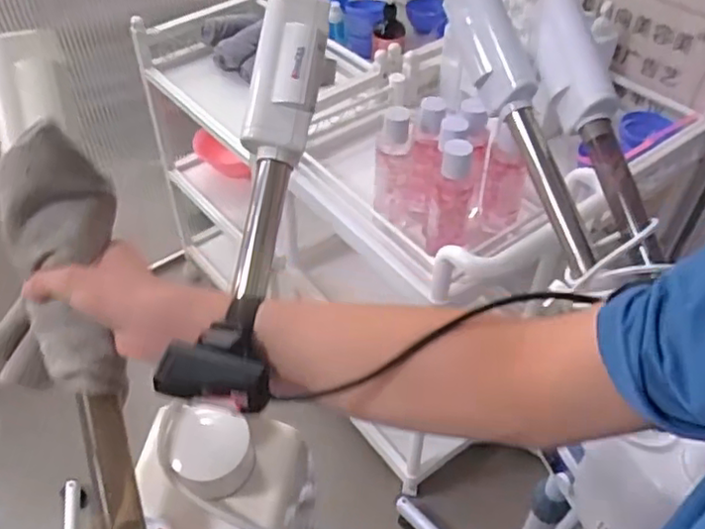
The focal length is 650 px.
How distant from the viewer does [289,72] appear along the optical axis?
23.56 inches

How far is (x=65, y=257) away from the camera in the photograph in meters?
0.483

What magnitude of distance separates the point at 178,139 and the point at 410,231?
2.504 ft

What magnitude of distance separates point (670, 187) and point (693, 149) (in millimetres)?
76

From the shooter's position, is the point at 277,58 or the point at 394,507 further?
the point at 394,507

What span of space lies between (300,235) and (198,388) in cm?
110.2

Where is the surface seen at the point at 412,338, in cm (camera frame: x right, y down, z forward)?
(3.7, 4.6, 40.5)

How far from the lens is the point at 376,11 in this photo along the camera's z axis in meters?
1.492

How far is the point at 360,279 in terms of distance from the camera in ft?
4.638

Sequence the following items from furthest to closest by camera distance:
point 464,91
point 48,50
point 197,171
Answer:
1. point 197,171
2. point 464,91
3. point 48,50

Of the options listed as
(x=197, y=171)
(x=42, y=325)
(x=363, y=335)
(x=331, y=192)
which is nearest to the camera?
(x=363, y=335)

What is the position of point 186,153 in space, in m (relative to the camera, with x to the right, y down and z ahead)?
(-0.427, -0.287, 1.653)

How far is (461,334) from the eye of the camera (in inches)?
15.45

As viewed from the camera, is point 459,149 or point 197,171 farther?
point 197,171

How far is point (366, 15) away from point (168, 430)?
122.2 centimetres

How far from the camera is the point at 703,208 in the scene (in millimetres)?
1254

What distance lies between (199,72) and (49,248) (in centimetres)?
109.0

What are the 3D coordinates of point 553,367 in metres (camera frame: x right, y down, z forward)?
(0.112, 0.057, 0.370)

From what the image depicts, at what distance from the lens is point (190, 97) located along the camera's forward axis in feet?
4.699

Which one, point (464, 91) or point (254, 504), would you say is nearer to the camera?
point (254, 504)

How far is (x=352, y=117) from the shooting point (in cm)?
133.3

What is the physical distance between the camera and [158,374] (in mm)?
410

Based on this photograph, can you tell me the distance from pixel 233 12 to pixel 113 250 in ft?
3.756
